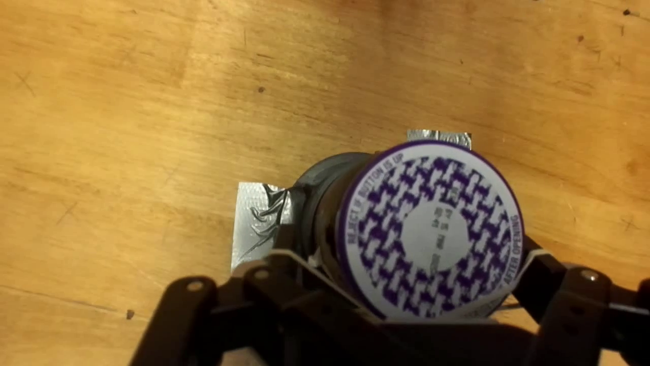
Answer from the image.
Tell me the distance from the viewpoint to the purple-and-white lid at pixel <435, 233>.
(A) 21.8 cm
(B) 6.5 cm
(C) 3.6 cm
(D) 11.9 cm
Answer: (D)
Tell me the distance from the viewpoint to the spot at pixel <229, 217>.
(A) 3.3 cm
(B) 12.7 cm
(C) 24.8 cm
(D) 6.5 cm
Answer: (C)
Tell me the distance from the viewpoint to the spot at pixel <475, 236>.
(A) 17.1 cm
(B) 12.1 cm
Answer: (B)
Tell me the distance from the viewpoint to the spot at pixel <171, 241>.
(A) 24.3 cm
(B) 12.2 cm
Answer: (A)
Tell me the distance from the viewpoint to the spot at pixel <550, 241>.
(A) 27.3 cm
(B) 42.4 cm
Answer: (A)
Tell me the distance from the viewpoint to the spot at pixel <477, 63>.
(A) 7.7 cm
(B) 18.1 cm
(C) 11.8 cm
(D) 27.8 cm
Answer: (D)
